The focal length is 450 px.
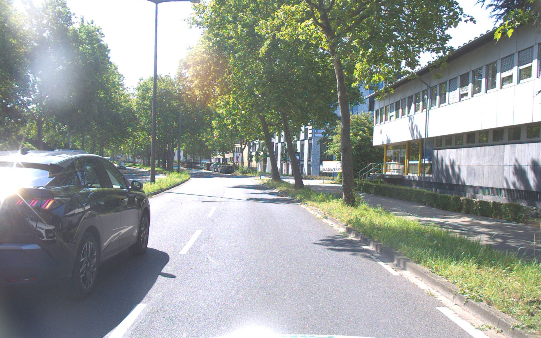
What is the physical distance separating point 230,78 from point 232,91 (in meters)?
2.58

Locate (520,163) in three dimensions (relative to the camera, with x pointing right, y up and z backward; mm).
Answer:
(12238, 115, -22680)

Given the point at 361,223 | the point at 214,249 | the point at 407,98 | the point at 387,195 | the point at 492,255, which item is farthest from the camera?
the point at 407,98

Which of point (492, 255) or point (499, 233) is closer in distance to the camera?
point (492, 255)

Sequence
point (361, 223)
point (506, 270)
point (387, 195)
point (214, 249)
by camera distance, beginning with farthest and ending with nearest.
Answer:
1. point (387, 195)
2. point (361, 223)
3. point (214, 249)
4. point (506, 270)

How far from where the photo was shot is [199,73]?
25485 mm

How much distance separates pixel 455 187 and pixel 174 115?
4857 centimetres

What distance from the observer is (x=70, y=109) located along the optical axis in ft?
180

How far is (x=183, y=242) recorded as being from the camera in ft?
30.7

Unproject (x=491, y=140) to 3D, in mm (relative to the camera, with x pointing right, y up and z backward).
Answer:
(14749, 1698, -30974)

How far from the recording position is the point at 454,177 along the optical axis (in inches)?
1170

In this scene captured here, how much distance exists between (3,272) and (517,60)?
24.0 m

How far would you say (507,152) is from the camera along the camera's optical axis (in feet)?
78.0

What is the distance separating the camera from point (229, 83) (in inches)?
1181

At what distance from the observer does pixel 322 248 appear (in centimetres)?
909

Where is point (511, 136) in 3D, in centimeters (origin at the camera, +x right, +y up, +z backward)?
(1244, 147, -2388)

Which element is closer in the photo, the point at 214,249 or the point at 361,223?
the point at 214,249

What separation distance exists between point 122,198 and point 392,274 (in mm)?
4227

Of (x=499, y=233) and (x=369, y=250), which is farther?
(x=499, y=233)

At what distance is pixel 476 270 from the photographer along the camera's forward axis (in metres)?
6.66

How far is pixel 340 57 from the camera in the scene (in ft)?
42.8

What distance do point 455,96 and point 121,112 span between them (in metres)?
52.7

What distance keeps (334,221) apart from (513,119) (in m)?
14.2
